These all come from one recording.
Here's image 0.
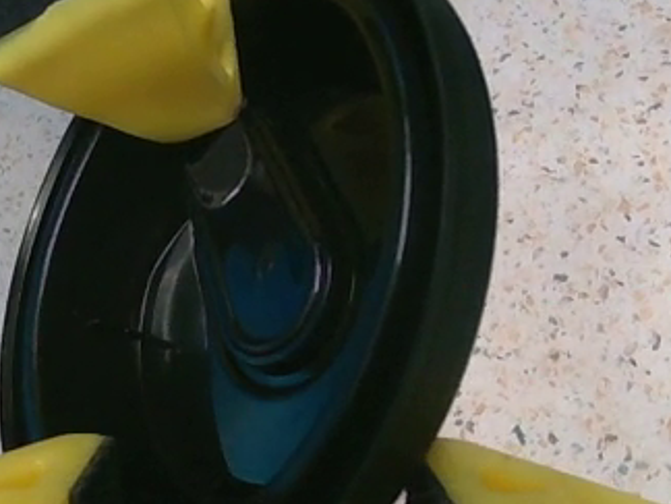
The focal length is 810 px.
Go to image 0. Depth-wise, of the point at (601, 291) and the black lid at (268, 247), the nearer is the black lid at (268, 247).
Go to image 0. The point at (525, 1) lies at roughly 29 centimetres from the camera.
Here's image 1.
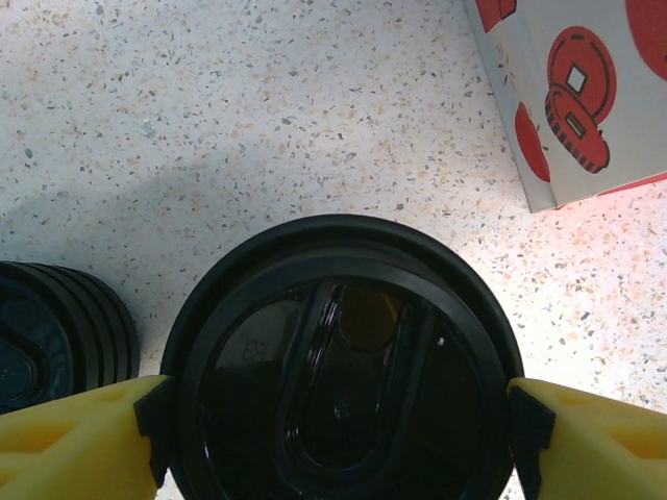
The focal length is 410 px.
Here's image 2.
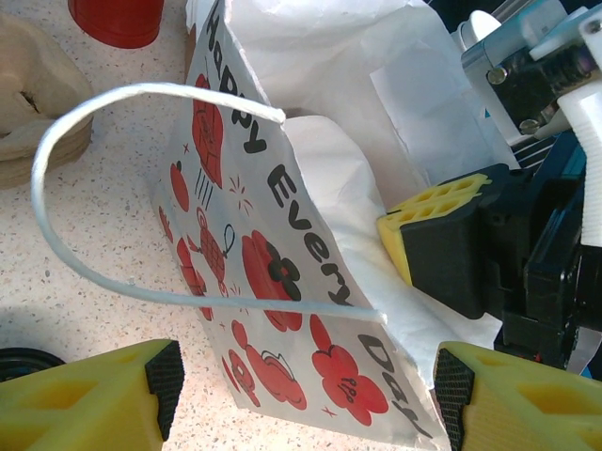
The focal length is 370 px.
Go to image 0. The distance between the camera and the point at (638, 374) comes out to 24 centimetres.
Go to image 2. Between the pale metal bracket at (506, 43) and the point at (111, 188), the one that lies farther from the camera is the point at (111, 188).
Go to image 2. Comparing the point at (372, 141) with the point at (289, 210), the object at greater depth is the point at (372, 141).
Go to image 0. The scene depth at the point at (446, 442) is 9 centimetres.
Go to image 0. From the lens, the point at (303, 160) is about 12 centimetres away.
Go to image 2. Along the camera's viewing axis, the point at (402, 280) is 19 centimetres out.
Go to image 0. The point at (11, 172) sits 37 centimetres from the camera.
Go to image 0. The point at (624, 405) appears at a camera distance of 24 centimetres.
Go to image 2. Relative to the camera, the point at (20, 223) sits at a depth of 30 centimetres.
